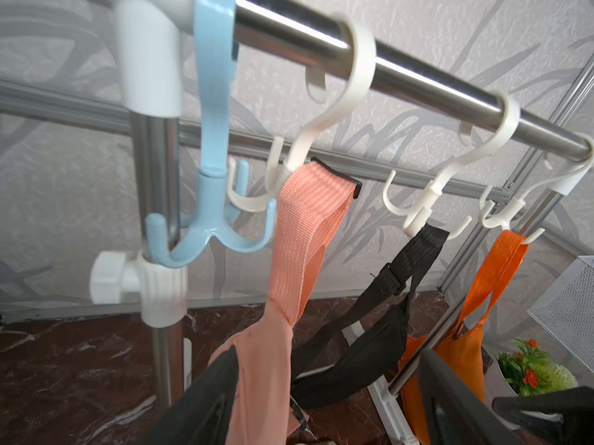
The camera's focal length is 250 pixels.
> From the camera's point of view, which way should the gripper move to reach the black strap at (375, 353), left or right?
right
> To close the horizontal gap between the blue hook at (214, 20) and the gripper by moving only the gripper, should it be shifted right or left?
left
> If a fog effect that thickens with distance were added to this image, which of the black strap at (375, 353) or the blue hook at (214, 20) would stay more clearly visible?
the blue hook
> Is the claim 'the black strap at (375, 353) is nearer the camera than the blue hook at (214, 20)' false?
yes
